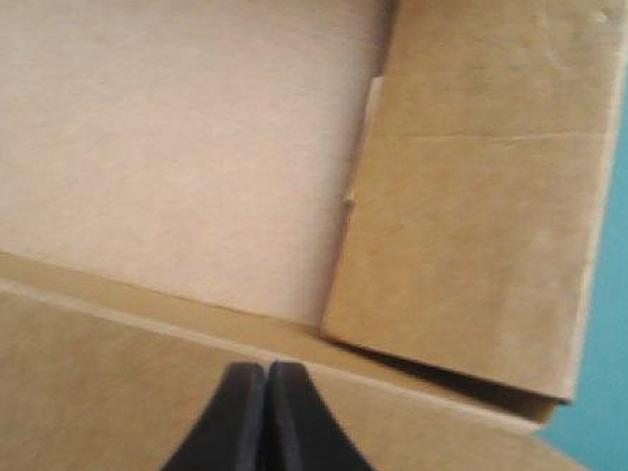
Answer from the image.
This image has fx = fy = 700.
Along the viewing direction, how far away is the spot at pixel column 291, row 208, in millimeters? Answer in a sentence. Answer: Along the camera's viewing axis, the spot at pixel column 291, row 208 is 315 millimeters out.
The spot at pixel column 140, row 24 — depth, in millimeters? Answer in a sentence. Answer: From where the picture was taken, the spot at pixel column 140, row 24 is about 315 millimeters away.
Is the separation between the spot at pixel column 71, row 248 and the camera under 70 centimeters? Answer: yep
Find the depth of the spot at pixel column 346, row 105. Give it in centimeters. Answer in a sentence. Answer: In this image, the depth of the spot at pixel column 346, row 105 is roughly 32.5 centimeters.
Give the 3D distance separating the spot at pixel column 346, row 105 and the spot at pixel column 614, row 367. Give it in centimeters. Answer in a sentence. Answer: The direct distance between the spot at pixel column 346, row 105 and the spot at pixel column 614, row 367 works out to 17.0 centimeters.
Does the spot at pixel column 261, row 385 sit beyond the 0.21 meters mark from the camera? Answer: nope
